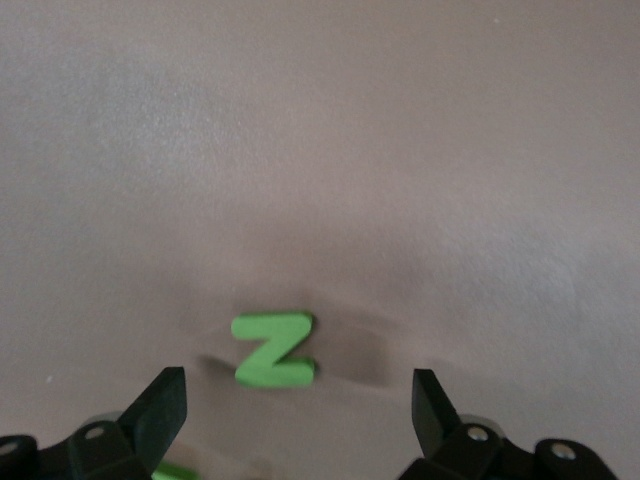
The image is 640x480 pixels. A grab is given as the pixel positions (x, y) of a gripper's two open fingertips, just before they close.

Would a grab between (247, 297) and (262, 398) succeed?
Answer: Yes

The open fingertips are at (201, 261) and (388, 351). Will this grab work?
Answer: No

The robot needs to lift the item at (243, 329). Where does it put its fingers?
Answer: [[210, 352], [338, 342]]

